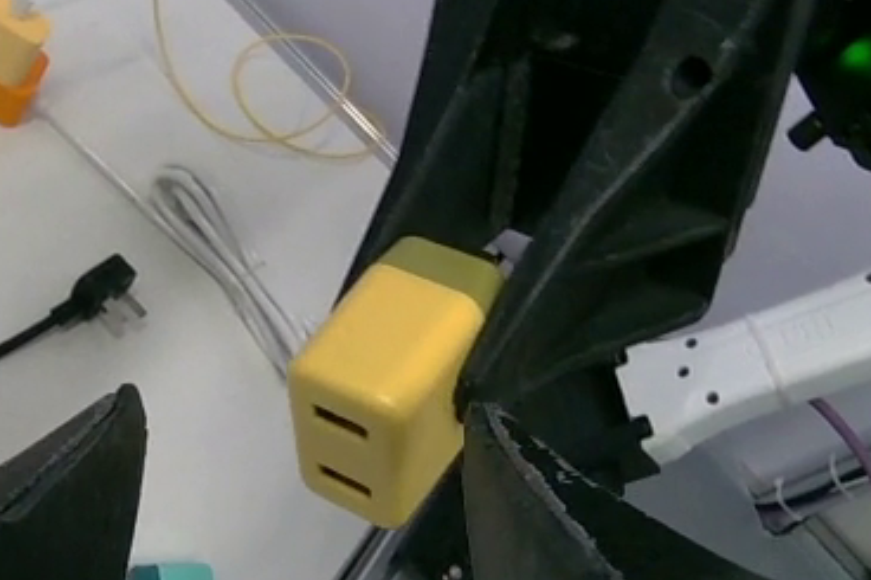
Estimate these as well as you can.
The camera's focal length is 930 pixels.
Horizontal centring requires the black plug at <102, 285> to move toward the right.
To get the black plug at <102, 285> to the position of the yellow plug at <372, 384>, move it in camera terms 14 centimeters right, 3 centimeters down and 37 centimeters back.
